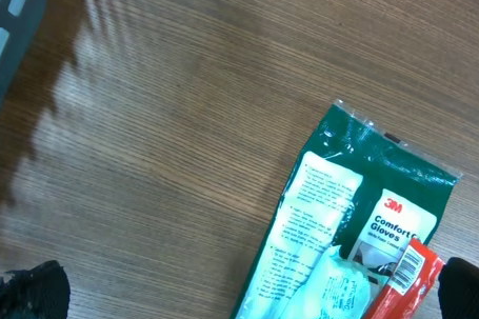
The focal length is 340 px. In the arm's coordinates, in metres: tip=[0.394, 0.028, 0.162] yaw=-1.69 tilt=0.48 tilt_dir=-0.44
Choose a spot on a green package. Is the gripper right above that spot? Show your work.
Green package: pixel (364, 196)
Going straight down, the gripper lands at: (224, 201)
Offset right in the picture ~ 0.110 m
Offset up in the picture ~ 0.005 m
Picture right, in the arm's axes = (cos(yaw), sin(yaw)) = (cos(-1.69), sin(-1.69)) = (-0.119, -0.993)
Picture up, in the arm's axes = (-sin(yaw), cos(yaw)) = (0.993, -0.119)
Move = offset right * picture right + offset up * picture up = 0.110 * (-0.119, -0.993) + 0.005 * (0.993, -0.119) = (-0.008, -0.110) m
Target = tip + move = (0.394, 0.028) + (-0.008, -0.110) = (0.386, -0.082) m
Distance to move = sqrt((-0.008)**2 + (-0.110)**2) = 0.110 m
Lined up (within 0.02 m)? 0.110 >= 0.02, so no
